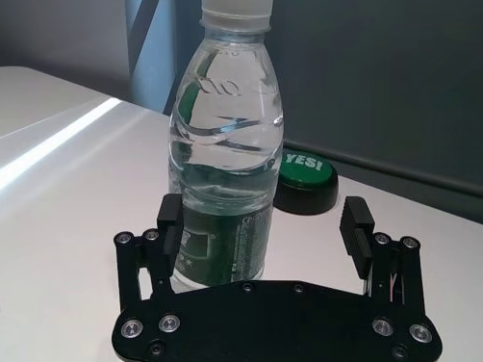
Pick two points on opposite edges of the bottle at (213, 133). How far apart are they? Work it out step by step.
Physical size ≈ 5.6 cm
Edge pixels: (170, 133), (282, 133)
Apparent size = 282 - 170 = 112 px
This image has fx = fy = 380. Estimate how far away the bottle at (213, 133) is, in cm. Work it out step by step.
Distance = focal length × physical size / apparent size = 380 × 5.6 / 112 = 19.0 cm
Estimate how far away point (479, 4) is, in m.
0.757
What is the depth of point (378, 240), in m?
0.151
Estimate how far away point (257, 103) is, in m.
0.175
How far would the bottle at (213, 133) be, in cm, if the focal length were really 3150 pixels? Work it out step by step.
Distance = focal length × physical size / apparent size = 3150 × 5.6 / 112 = 157.5 cm
